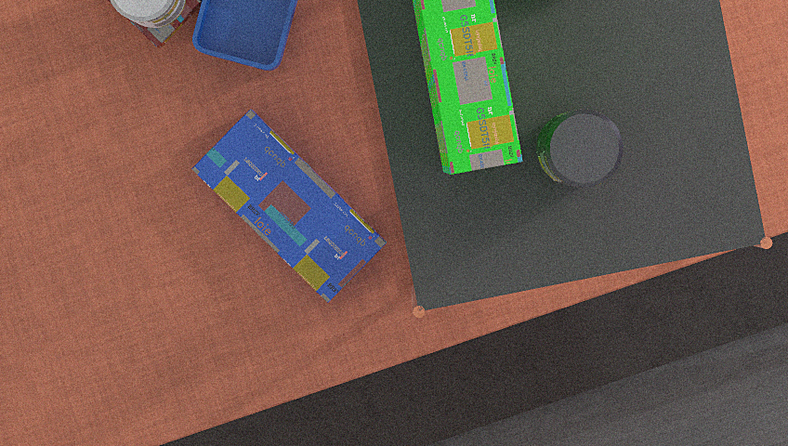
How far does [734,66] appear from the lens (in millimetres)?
2305

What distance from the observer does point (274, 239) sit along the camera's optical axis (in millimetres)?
2277

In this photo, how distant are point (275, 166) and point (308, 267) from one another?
0.356 feet

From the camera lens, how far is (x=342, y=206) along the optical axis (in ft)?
7.46

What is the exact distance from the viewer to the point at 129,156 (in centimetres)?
230.9

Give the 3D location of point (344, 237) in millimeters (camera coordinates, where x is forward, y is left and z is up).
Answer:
(2276, 51, -15)

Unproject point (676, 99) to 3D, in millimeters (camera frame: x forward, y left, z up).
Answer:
(1979, -253, 110)

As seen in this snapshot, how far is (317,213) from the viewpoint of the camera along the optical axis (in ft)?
7.47

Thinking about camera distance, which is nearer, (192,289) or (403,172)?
(403,172)

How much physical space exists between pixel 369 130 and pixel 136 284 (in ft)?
0.96

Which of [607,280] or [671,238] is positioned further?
[607,280]

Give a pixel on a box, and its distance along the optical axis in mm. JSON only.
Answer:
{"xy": [289, 205], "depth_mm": 2275}

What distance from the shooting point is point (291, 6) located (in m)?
2.27

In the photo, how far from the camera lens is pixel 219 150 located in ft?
7.46

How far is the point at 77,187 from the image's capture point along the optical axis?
231.0 cm

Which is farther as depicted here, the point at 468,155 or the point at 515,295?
the point at 515,295

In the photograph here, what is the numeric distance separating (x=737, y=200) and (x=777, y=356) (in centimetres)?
74.3

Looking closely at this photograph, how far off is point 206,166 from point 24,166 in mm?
196
